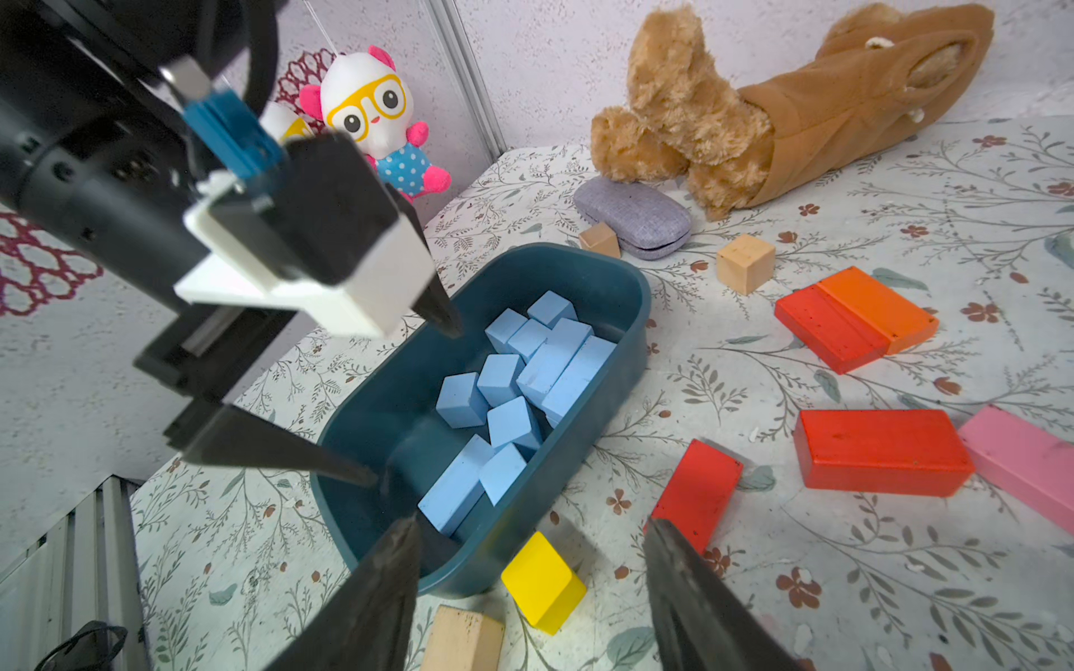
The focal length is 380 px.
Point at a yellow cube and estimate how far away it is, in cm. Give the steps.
Position in the image: (546, 588)
Opposite edges: (517, 605), (567, 565)
Size in pixels = √((567 − 517)² + (605 − 565)²) = 64 px
True size ≈ 3.1 cm
Depth = focal length × true size ÷ size in pixels = 380 × 3.1 ÷ 64 = 18.4 cm
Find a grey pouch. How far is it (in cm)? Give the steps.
Position in the image: (643, 215)
Opposite edges: (617, 235), (651, 187)
Size in pixels = √((651 − 617)² + (235 − 187)²) = 59 px
True size ≈ 6.0 cm
Depth = focal length × true size ÷ size in pixels = 380 × 6.0 ÷ 59 = 38.6 cm
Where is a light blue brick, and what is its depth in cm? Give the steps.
Position in the image: (460, 403)
Opposite edges: (436, 405), (483, 397)
Size in pixels = √((483 − 436)² + (405 − 397)²) = 48 px
True size ≈ 3.7 cm
Depth = focal length × true size ÷ size in pixels = 380 × 3.7 ÷ 48 = 29.3 cm
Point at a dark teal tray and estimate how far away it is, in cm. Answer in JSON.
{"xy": [386, 427], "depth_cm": 30.5}
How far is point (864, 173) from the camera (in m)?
0.34
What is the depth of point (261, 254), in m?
0.10
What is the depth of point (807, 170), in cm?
31.6
